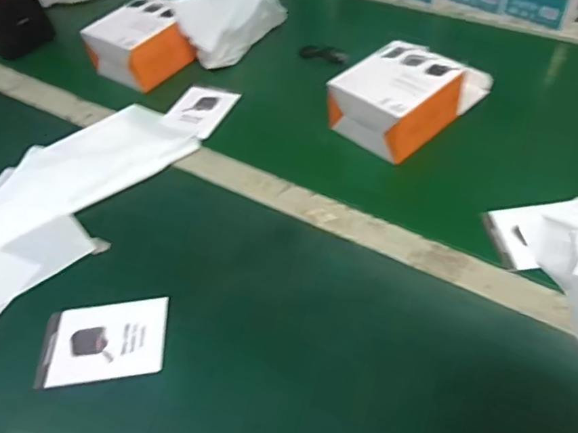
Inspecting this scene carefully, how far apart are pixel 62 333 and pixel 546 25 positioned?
70.1 centimetres

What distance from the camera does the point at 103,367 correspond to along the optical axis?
42.0cm

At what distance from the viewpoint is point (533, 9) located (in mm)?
710

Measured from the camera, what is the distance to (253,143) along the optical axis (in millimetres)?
712

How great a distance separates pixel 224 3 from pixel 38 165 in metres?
0.318

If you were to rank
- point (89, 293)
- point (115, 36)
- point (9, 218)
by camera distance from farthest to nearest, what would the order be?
point (115, 36)
point (9, 218)
point (89, 293)

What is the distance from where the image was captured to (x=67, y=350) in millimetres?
434

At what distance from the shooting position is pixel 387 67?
22.18 inches

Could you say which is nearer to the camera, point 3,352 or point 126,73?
point 3,352

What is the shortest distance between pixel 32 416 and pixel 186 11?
0.519 metres

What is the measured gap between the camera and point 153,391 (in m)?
0.405

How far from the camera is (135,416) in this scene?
15.43 inches

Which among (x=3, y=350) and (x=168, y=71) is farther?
(x=168, y=71)

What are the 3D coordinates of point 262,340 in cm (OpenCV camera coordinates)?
(-2.2, 10.3, 43.0)

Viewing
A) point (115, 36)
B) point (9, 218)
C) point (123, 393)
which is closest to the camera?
point (123, 393)

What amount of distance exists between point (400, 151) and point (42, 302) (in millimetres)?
376

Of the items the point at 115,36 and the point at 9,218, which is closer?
the point at 9,218

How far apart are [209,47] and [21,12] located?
319mm

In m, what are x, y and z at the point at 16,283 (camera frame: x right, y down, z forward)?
(-0.250, 0.062, 0.489)

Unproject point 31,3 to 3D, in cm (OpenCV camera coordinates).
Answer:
(-38.2, -31.8, 79.8)

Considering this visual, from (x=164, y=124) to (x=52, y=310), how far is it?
27.0 centimetres

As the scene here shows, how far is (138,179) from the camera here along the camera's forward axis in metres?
0.581

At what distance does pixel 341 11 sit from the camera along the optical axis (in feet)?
3.075
